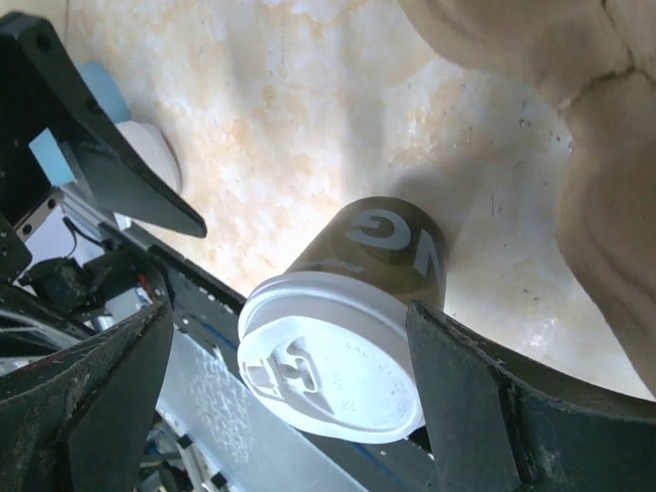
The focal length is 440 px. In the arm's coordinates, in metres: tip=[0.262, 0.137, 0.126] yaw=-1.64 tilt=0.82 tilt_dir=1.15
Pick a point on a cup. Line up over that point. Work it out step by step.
Cup: pixel (323, 353)
Where the gripper would land: (327, 284)
Offset right in the image ≈ 0.005 m
Offset up in the image ≈ -0.027 m
Image right, in the arm's axes = (cos(yaw), sin(yaw)) = (cos(-1.64), sin(-1.64)) = (-0.069, -0.998)
Image up, in the arm's axes = (-sin(yaw), cos(yaw)) = (0.998, -0.069)
Move = offset right × image right + offset up × image up = 0.005 × (-0.069, -0.998) + (-0.027) × (0.998, -0.069) = (-0.027, -0.003) m
Goal = tip + move = (0.262, 0.137) + (-0.027, -0.003) = (0.235, 0.134) m
Distance to move = √((-0.027)² + (-0.003)²) = 0.027 m
Already lined up (within 0.02 m)? 0.027 ≥ 0.02, so no
